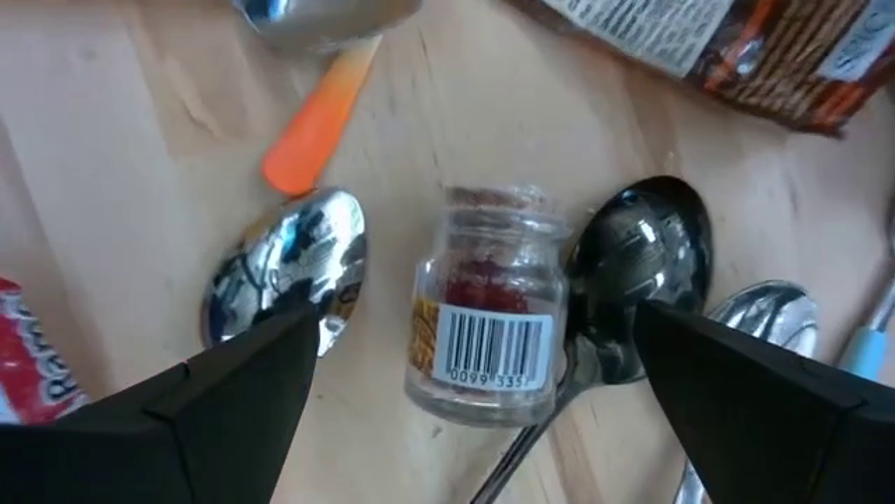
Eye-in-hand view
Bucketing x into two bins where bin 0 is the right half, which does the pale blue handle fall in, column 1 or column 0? column 0
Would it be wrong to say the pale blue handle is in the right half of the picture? no
